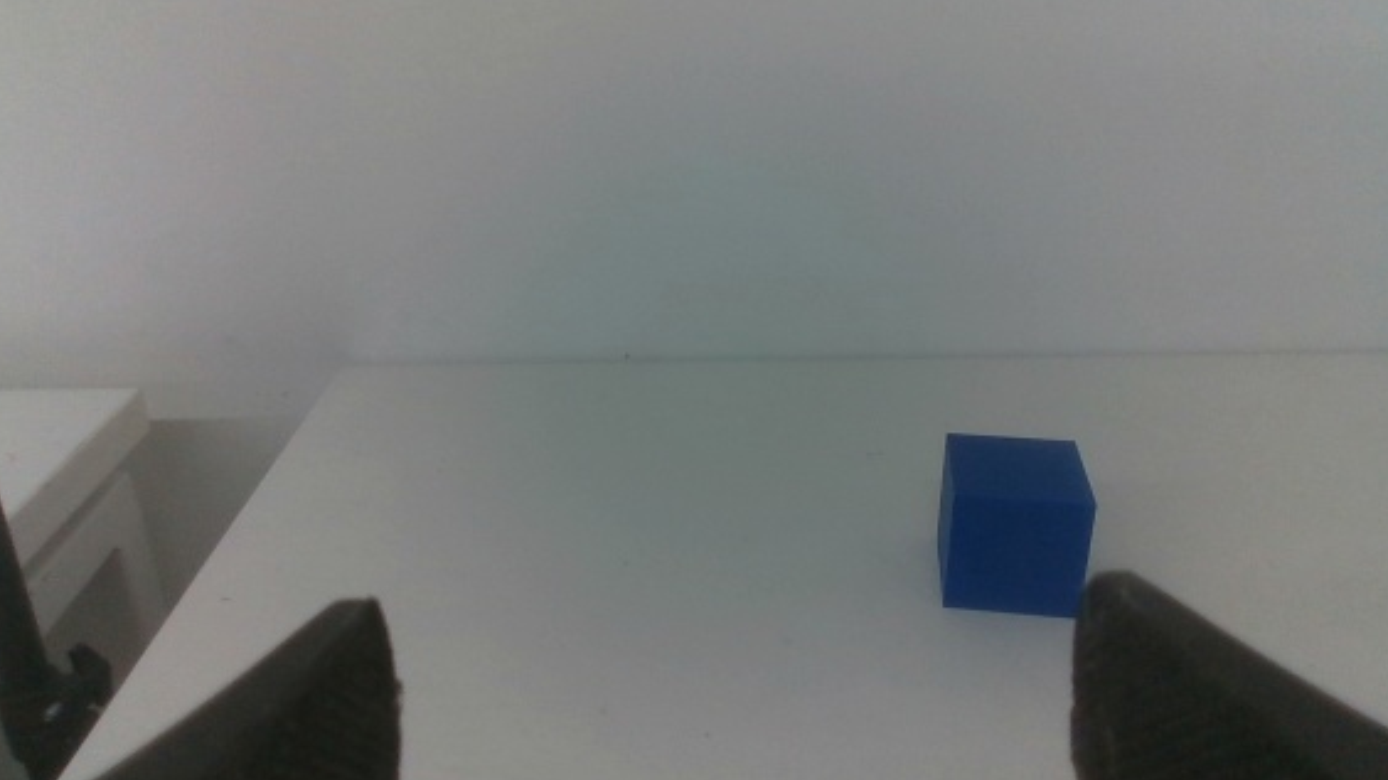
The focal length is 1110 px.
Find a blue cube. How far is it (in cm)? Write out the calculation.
Pixel: (1017, 505)
Edges: (1008, 612), (1023, 438)
Apparent span = √((1023 - 1008)² + (612 - 438)²) = 175 px
True span ≈ 6.8 cm
Depth = focal length × true span / apparent span = 1110 × 6.8 / 175 = 43.1 cm
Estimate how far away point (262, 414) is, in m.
0.67
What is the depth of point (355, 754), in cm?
10.7
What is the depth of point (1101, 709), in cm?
11.2
